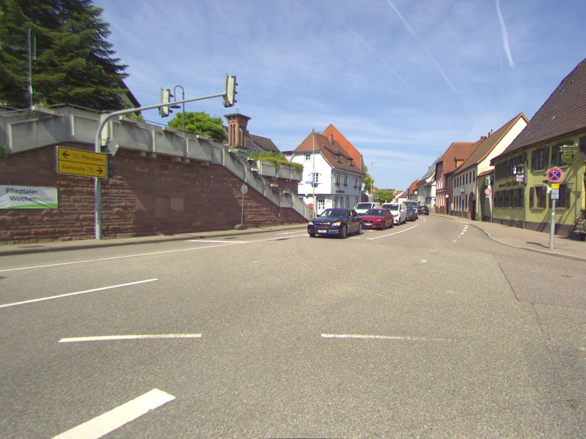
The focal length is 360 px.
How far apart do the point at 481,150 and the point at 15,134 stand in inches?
1739

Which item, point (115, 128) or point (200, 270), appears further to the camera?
point (115, 128)

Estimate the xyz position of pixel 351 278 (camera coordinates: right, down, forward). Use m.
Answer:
(1.22, 1.19, 7.51)

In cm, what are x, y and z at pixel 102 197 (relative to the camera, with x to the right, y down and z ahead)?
(-835, -92, 1613)

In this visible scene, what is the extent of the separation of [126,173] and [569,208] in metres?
24.8

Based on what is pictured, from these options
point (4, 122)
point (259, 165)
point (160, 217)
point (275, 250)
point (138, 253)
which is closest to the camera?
point (138, 253)

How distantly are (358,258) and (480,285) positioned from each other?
377 centimetres

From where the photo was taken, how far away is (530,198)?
25.2 metres

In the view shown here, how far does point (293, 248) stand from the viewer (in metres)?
12.2

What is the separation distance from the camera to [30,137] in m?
13.8

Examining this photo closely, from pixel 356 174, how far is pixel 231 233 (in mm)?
33779

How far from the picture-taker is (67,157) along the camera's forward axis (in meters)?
14.5

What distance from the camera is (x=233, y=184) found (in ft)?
80.0

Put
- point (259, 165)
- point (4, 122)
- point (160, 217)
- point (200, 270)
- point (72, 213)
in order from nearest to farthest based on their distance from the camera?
point (200, 270)
point (4, 122)
point (72, 213)
point (160, 217)
point (259, 165)

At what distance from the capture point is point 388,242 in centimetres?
1525

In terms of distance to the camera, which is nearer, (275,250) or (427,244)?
(275,250)

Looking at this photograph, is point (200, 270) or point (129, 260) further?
point (129, 260)

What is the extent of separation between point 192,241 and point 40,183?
20.1ft

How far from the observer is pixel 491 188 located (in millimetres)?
34605

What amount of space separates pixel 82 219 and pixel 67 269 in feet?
29.7

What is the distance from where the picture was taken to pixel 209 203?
73.6 ft

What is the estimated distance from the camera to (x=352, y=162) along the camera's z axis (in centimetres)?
5063

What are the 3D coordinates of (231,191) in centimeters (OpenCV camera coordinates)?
(-409, -182, 2413)
